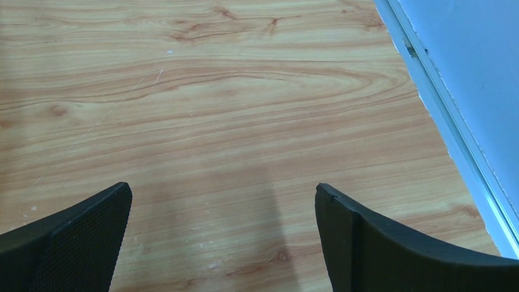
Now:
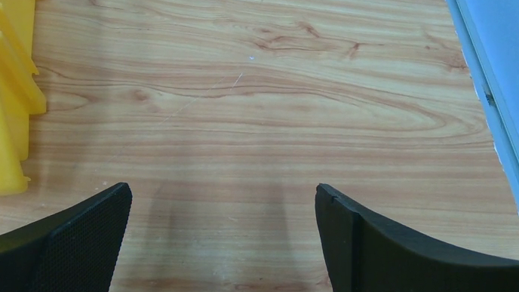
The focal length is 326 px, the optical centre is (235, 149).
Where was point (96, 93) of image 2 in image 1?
[8, 117]
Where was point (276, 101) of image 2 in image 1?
[202, 90]
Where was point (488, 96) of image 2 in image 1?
[409, 48]
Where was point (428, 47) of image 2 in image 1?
[344, 11]
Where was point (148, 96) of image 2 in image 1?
[66, 110]
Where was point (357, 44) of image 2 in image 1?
[275, 20]
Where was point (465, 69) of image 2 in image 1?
[382, 26]
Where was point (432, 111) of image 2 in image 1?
[357, 72]
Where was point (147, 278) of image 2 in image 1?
out of view
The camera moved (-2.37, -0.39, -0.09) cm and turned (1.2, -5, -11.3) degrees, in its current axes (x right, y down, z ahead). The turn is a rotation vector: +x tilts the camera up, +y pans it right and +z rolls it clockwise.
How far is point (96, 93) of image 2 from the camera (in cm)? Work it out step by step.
Same point in image 1: (8, 117)
Lens distortion: small
With the camera's turn undone = (8, 117) rotated by (-1.2, 5, 11.3) degrees = (58, 87)
Parallax in x = 58 - 96 = -38 px
Pixels from centre = 58 - 235 = -177 px
Depth = (focal length * move right - pixels from centre * move ahead) / parallax = (326 * (-2.37) - (-177) * (-0.09)) / (-38) = (-772.62 - 15.93) / (-38) = -788.55 / (-38) = 20.8 cm
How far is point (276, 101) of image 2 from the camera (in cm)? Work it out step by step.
Same point in image 1: (202, 90)
Lens distortion: small
With the camera's turn undone = (202, 90) rotated by (-1.2, 5, 11.3) degrees = (242, 95)
Parallax in x = 242 - 276 = -34 px
Pixels from centre = 242 - 235 = 7 px
Depth = (focal length * move right - pixels from centre * move ahead) / parallax = (326 * (-2.37) - 7 * (-0.09)) / (-34) = (-772.62 - (-0.63)) / (-34) = -771.99 / (-34) = 22.7 cm
